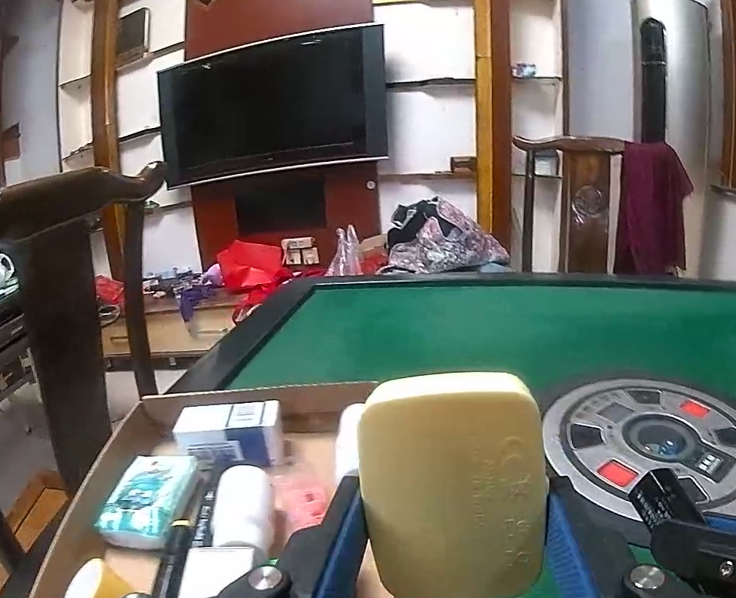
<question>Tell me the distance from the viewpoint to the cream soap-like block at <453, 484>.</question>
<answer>~9.9 centimetres</answer>
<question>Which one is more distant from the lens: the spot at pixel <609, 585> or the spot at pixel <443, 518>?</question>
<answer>the spot at pixel <443, 518></answer>
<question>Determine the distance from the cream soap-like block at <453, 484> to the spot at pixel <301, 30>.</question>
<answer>~247.5 centimetres</answer>
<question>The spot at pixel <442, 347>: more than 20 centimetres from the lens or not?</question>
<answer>yes</answer>
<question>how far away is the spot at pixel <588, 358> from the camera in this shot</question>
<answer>~42.7 centimetres</answer>
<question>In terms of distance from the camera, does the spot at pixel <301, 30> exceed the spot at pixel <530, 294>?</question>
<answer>yes</answer>
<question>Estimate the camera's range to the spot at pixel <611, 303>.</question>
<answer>~57.7 centimetres</answer>
